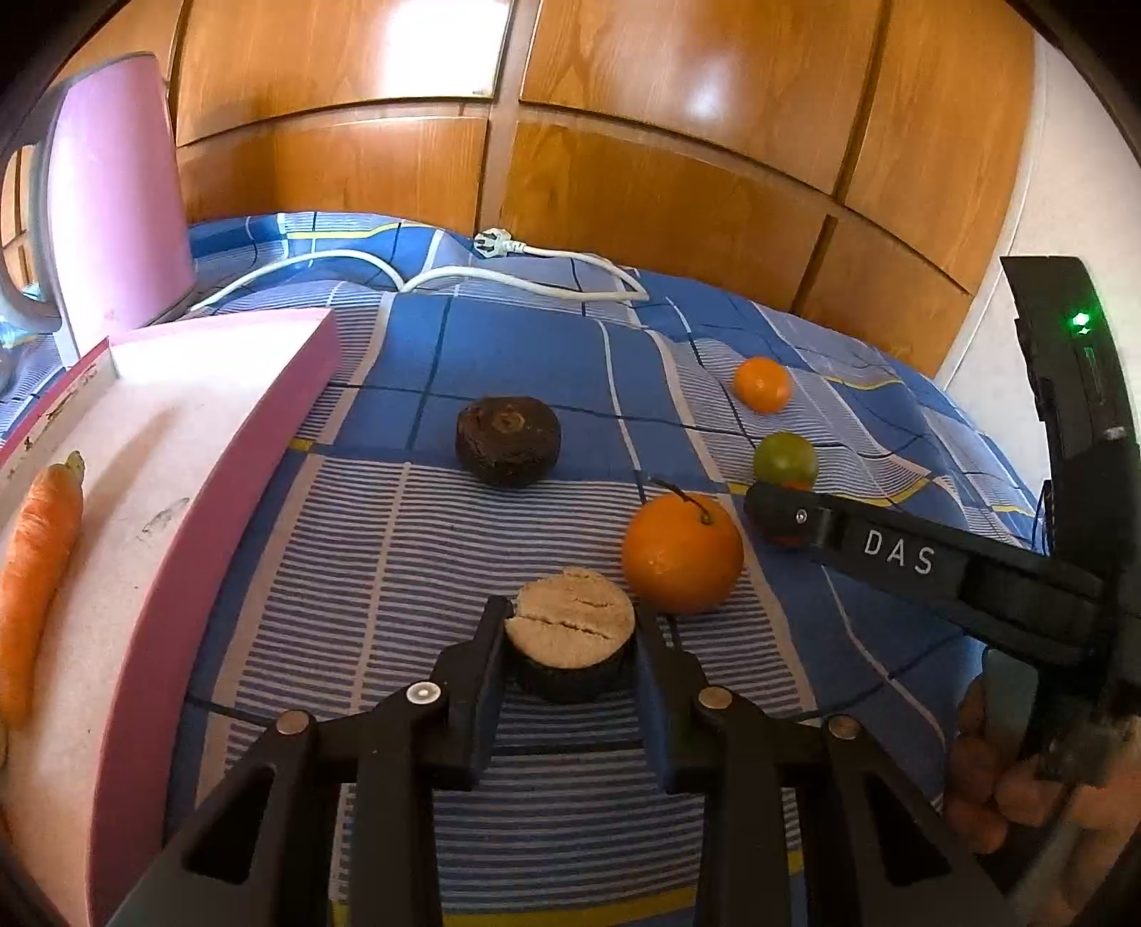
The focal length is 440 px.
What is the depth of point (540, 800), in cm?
8.6
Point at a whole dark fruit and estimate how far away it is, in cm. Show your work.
Position in the image: (508, 441)
Edges: (456, 442), (560, 442)
Size in pixels = 560 - 456 = 104 px
Real size ~ 3.8 cm
Depth = focal length * real size / size in pixels = 440 * 3.8 / 104 = 16.1 cm
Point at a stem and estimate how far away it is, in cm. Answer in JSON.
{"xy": [705, 516], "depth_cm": 12.6}
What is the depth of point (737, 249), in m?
0.404
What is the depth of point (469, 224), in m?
0.364
